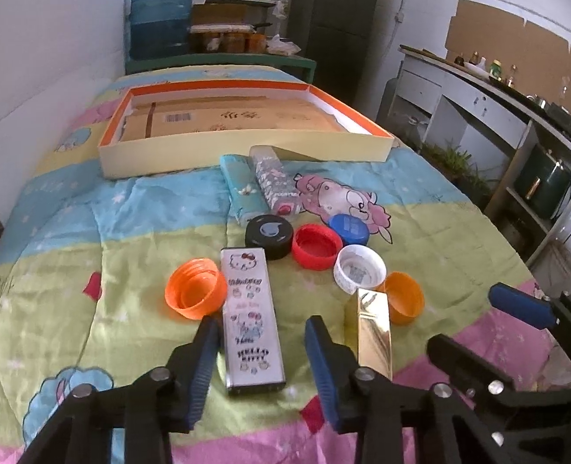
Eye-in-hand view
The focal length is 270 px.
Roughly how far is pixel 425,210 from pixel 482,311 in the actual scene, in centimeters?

11.5 centimeters.

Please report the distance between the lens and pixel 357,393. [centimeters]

6.9 centimeters.

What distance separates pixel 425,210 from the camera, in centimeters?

23.8 centimeters.

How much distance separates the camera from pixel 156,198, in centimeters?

18.0 centimeters.

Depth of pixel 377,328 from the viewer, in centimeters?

11.5 centimeters.

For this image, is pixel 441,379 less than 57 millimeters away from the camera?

No.

